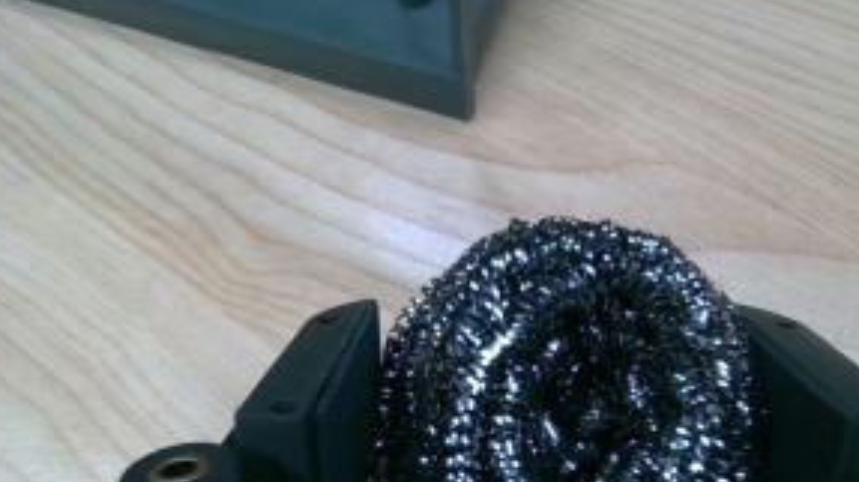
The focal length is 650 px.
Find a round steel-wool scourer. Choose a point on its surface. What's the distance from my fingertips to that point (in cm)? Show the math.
Where the fingertips would meet: pixel (547, 366), depth ≈ 11.2 cm
Round steel-wool scourer: pixel (561, 480), depth ≈ 7.9 cm
Forward = object depth − fingertip depth = 7.9 − 11.2 = -3.3 cm
Right of the fingertips ≈ -0.1 cm
Down from the fingertips ≈ 1.2 cm
Distance = √(forward² + right² + down²) = √((-3.3)² + (-0.1)² + 1.2²) = 3.5 cm
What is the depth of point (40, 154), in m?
0.165
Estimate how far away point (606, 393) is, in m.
0.084
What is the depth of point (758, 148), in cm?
15.6
